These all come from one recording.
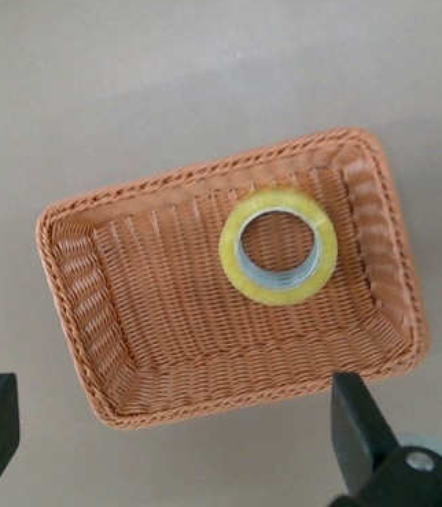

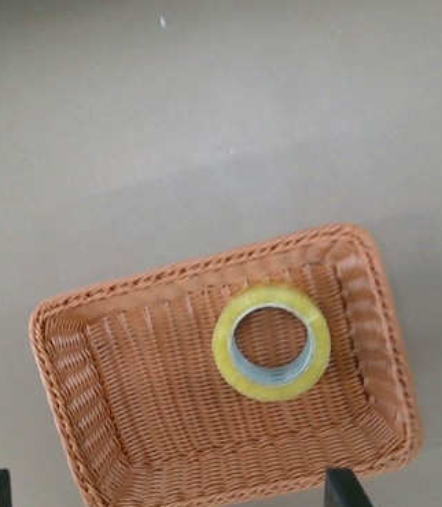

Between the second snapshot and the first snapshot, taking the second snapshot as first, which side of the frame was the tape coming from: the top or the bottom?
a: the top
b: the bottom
b
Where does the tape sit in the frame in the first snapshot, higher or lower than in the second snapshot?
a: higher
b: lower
a
